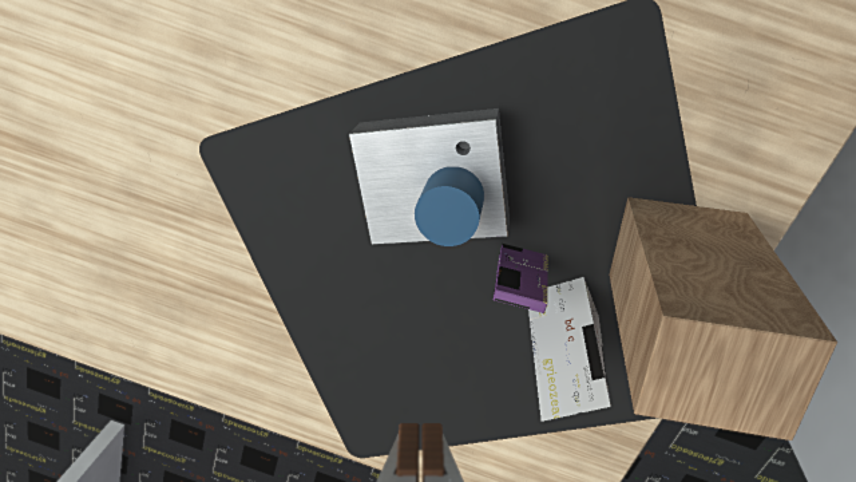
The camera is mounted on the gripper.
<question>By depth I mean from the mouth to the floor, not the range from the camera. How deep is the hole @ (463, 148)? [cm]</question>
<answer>1.4</answer>
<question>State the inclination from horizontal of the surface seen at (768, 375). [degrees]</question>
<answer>0</answer>
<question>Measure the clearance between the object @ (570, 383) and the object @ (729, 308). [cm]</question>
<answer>1.9</answer>
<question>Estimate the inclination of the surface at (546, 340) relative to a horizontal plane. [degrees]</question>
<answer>71</answer>
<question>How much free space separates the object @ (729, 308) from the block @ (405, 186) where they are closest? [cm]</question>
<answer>8.3</answer>
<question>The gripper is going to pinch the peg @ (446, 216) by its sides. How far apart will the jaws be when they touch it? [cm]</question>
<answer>4.4</answer>
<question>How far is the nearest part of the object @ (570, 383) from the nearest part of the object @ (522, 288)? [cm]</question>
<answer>2.1</answer>
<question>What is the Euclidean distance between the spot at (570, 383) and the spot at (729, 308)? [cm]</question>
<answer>13.9</answer>
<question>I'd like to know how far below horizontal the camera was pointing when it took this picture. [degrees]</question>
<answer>62</answer>
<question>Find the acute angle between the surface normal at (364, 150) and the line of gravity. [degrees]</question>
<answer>0</answer>
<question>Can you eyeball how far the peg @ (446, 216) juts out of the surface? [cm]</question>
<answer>3.9</answer>
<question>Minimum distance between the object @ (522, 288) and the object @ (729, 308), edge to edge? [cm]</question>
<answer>5.0</answer>
